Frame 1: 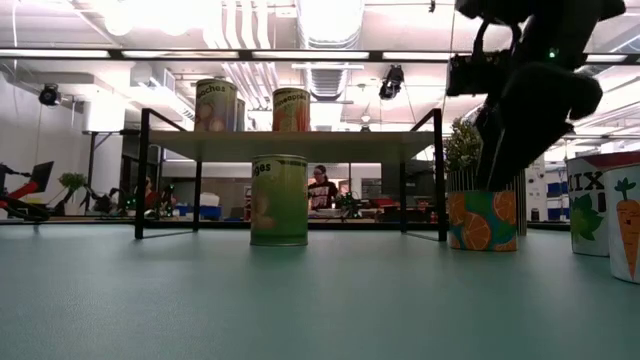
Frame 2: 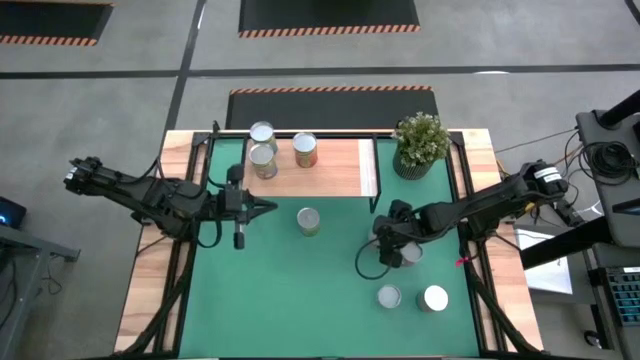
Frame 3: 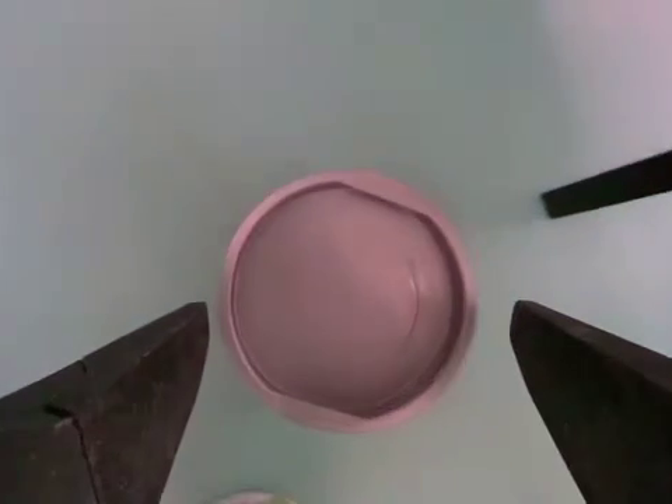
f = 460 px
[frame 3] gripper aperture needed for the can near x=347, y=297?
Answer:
around 0.064 m
